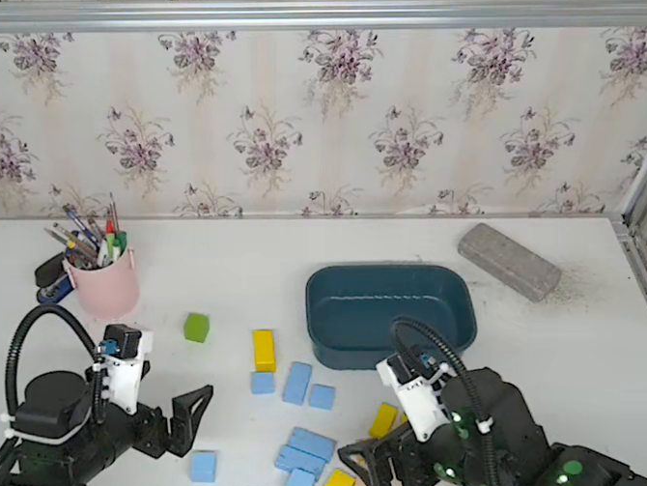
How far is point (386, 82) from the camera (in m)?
1.09
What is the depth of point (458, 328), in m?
1.07
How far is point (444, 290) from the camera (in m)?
1.06
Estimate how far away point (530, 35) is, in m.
1.03
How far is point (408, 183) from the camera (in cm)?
122.2
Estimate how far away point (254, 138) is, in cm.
115.4
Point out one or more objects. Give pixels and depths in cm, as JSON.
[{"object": "pink pen cup", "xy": [110, 292], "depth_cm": 103.3}, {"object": "grey stone brick", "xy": [509, 260], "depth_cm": 113.7}, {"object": "yellow upright block", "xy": [263, 343], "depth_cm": 103.4}]
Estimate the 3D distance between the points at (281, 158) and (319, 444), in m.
0.49
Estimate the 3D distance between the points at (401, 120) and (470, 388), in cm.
65.6
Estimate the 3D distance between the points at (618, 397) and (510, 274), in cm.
24.0
